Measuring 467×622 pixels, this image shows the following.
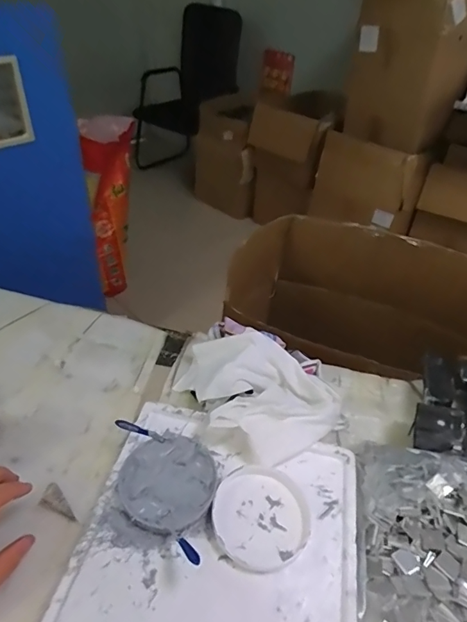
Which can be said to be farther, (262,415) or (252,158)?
(252,158)

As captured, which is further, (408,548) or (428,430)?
(428,430)

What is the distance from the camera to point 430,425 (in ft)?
1.683

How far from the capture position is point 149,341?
621 millimetres

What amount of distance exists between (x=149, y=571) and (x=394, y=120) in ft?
5.748

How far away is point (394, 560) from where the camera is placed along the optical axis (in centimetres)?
41.5

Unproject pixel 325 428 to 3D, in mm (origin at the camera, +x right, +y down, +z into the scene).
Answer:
(109, 139, 513)

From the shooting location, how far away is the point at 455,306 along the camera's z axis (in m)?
1.021

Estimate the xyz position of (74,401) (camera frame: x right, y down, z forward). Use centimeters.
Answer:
(-19.6, 11.1, 53.1)

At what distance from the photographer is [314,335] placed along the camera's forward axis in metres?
1.285

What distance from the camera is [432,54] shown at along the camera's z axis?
4.830 ft

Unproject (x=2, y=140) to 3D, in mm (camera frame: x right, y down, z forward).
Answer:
(-539, -398, 1009)

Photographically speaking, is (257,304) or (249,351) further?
(257,304)

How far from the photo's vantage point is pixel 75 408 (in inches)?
20.64

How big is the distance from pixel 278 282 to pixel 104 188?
966mm

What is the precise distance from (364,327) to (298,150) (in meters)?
1.268

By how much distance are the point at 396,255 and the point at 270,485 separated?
29.74 inches

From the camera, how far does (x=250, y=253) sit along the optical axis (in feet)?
3.285

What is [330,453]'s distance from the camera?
49.7 cm

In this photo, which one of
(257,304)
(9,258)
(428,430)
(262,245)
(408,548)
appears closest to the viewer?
(408,548)

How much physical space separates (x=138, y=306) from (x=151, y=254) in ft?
0.754

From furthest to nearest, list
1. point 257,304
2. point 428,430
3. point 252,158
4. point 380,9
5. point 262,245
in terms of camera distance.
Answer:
point 252,158
point 380,9
point 257,304
point 262,245
point 428,430

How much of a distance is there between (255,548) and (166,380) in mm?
240
